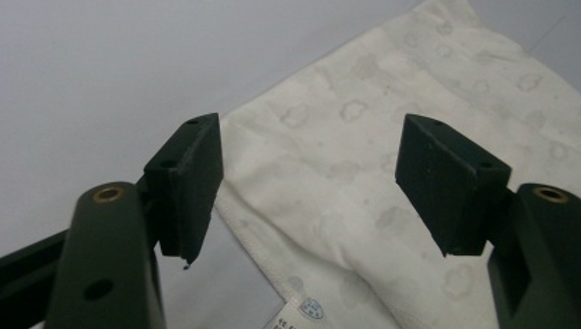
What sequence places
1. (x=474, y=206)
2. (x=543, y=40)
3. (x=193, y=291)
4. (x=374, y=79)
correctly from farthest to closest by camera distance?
1. (x=543, y=40)
2. (x=374, y=79)
3. (x=193, y=291)
4. (x=474, y=206)

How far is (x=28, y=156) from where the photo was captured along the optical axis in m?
0.154

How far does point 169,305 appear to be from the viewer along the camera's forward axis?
13.4 cm

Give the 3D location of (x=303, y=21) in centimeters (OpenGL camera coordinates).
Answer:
(1.1, 11.3, -24.1)

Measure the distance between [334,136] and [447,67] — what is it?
0.424 ft

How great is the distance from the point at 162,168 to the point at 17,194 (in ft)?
0.400

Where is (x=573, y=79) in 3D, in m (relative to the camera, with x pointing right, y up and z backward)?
(0.253, 0.076, -0.272)

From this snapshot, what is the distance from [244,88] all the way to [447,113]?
0.140 metres

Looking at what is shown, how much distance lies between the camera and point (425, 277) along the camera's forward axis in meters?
0.158

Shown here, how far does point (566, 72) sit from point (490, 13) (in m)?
0.088

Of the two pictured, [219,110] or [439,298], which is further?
[219,110]

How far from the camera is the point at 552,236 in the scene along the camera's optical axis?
0.060 meters

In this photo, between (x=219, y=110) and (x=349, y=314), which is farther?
(x=219, y=110)

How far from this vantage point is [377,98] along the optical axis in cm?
20.7

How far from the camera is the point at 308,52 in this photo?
0.224 meters

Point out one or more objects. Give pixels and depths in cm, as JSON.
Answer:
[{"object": "small care label", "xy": [299, 315], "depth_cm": 14.2}]

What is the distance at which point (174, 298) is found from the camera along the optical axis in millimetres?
136

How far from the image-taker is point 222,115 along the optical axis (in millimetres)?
187
